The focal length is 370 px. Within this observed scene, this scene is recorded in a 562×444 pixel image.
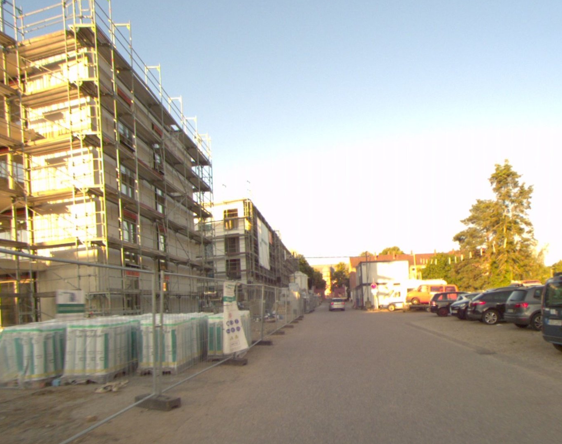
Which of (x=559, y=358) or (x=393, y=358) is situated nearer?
(x=559, y=358)

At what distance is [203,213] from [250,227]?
19.8 m

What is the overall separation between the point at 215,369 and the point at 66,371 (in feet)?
9.66

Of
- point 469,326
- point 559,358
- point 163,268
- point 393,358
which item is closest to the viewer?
point 559,358

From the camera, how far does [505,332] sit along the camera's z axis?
11.8 meters

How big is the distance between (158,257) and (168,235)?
12.8 ft

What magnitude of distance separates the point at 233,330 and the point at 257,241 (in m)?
39.7

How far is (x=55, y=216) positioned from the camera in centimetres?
1807

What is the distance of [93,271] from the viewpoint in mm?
16879

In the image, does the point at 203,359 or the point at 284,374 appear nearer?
the point at 284,374

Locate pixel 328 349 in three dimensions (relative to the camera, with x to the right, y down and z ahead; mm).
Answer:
(1504, 3938, 11131)

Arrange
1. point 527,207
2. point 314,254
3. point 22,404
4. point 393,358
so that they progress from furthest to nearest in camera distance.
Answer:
1. point 527,207
2. point 314,254
3. point 393,358
4. point 22,404

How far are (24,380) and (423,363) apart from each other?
7972mm

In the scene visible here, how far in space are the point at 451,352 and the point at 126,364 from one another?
7932 mm

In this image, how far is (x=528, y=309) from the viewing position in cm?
1122

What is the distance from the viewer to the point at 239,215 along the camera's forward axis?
45.2 metres

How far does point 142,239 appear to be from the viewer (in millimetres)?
21032

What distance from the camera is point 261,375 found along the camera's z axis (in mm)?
7826

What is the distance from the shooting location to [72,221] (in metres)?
17.7

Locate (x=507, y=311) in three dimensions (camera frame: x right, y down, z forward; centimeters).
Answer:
(823, 310, 1212)

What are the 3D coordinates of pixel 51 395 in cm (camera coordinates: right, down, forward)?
(-413, 319, 708)

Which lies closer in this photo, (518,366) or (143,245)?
(518,366)

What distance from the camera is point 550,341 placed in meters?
6.97
